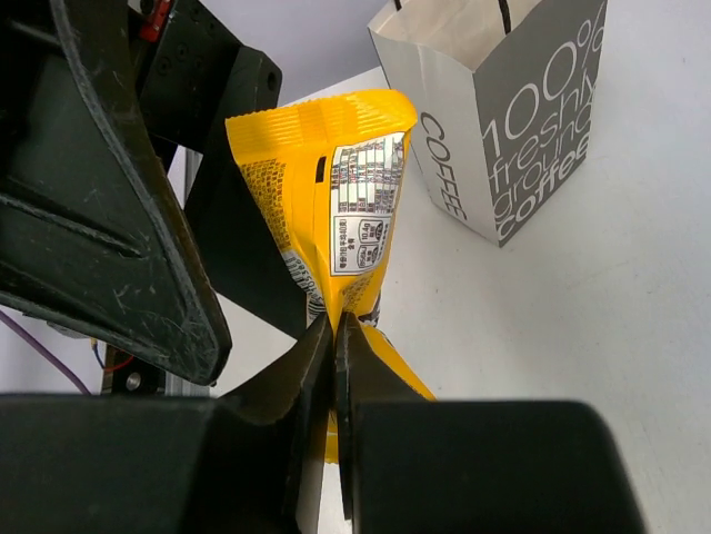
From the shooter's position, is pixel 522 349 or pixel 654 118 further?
pixel 654 118

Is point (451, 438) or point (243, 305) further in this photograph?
point (243, 305)

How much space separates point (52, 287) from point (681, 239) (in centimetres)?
45.0

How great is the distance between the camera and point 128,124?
10.4 centimetres

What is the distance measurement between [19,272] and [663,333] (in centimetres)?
41.9

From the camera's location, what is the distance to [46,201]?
0.11m

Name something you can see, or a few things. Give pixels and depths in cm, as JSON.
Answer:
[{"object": "held yellow packet", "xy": [333, 189], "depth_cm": 13.1}, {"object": "paper bag", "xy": [522, 122], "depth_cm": 30.6}]

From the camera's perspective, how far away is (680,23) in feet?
1.52

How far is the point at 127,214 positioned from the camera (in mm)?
106

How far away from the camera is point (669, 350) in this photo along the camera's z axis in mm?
346

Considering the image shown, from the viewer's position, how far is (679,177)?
39.8cm

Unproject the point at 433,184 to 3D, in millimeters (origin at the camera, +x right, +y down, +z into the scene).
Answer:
(74, -85, 415)

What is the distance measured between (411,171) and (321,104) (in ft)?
1.26

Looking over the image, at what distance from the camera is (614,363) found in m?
0.35

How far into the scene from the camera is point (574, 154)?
1.326ft

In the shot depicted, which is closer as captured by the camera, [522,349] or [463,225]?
[522,349]

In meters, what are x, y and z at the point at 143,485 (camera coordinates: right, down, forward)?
(-0.015, 0.015, 0.030)

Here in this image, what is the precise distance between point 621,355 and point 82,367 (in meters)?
0.60
